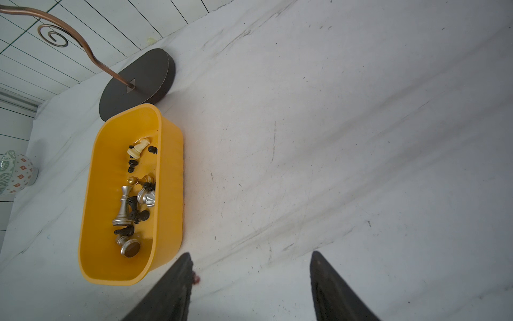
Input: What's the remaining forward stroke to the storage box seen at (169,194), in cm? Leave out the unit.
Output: 15
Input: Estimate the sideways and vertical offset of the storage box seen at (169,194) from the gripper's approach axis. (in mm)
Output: left by 118, down by 70
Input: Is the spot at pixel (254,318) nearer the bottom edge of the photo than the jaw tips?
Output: yes
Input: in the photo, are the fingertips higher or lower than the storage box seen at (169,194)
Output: lower
